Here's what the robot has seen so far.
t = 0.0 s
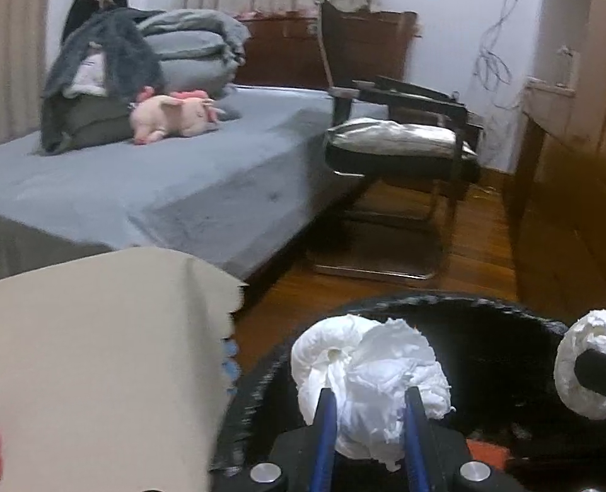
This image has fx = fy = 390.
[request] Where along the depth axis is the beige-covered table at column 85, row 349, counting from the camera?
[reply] 0.29 m
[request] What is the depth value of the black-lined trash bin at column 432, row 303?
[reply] 0.33 m
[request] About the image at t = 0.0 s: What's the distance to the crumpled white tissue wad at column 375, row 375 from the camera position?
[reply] 0.12 m
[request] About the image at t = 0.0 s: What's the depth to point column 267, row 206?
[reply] 1.09 m
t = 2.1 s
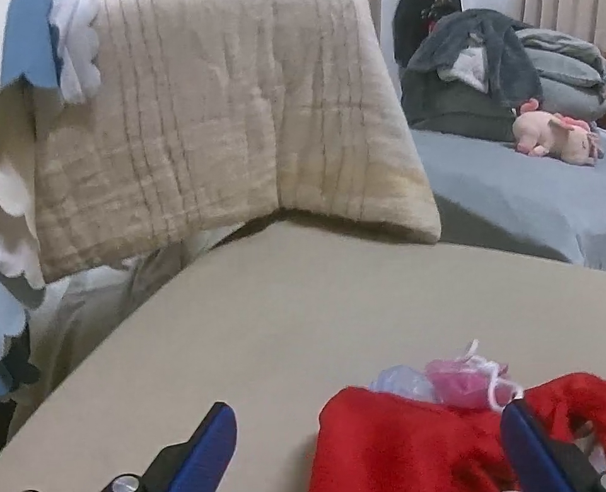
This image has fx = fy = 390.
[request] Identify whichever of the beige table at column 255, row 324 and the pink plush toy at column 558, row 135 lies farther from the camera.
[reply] the pink plush toy
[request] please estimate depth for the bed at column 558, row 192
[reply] 0.71 m
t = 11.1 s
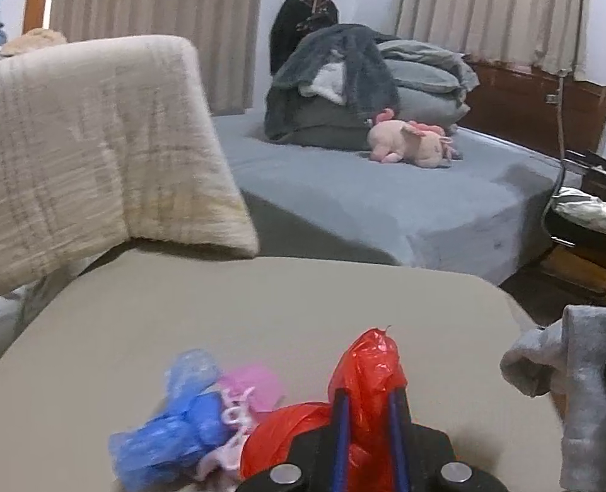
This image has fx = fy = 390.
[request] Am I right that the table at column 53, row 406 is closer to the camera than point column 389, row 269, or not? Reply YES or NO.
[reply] YES
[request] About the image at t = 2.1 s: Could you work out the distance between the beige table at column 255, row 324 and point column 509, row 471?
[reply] 0.23 m
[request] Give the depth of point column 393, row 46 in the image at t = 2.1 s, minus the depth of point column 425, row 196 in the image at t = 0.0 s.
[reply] 0.52 m
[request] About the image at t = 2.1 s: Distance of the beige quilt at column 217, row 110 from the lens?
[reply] 0.36 m
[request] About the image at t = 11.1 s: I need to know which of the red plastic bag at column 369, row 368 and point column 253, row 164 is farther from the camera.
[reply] point column 253, row 164
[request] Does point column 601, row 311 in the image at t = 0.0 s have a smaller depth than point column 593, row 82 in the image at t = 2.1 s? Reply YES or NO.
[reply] YES
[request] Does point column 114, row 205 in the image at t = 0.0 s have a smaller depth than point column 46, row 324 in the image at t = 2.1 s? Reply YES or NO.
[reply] YES
